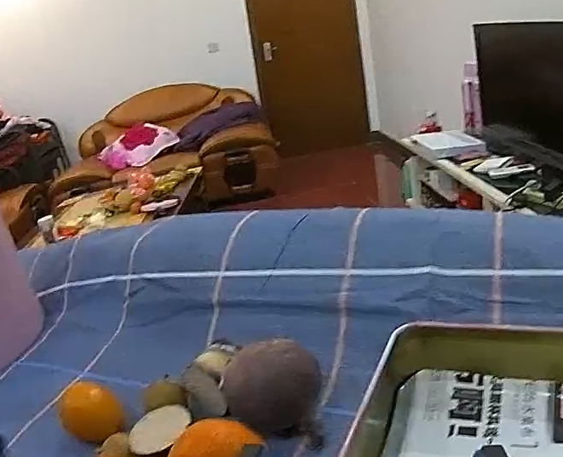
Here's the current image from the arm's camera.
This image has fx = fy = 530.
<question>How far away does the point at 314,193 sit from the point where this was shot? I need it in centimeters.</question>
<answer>344.2 cm</answer>
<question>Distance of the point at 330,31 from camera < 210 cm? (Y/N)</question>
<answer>N</answer>
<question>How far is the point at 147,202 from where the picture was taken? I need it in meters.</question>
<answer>2.054 m</answer>
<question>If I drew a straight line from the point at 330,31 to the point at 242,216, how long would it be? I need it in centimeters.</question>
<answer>418.8 cm</answer>
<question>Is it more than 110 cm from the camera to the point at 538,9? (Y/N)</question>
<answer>Y</answer>
